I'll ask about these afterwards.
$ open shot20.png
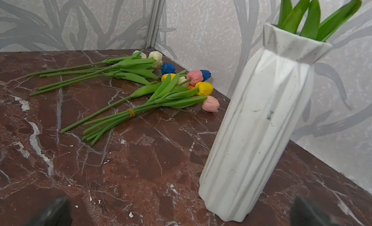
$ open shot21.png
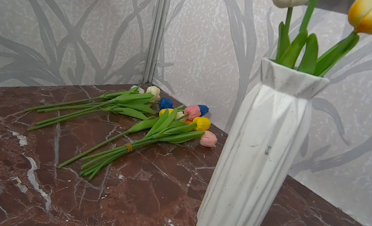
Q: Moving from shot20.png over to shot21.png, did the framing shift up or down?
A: up
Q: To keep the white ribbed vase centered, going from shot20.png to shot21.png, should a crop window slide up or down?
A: down
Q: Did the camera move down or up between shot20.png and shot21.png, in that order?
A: up
